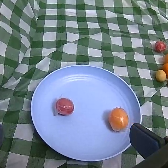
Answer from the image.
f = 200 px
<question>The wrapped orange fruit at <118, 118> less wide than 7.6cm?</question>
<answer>Yes.</answer>
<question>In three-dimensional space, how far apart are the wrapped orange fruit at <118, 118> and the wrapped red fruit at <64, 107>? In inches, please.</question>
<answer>Around 3.8in.</answer>
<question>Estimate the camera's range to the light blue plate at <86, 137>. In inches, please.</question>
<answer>Around 12.6in.</answer>
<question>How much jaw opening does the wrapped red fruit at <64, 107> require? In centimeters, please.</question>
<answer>Around 3.3cm.</answer>
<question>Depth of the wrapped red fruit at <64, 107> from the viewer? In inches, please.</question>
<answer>Around 13.0in.</answer>
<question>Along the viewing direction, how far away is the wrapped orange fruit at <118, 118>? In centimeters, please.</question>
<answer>Around 32.3cm.</answer>
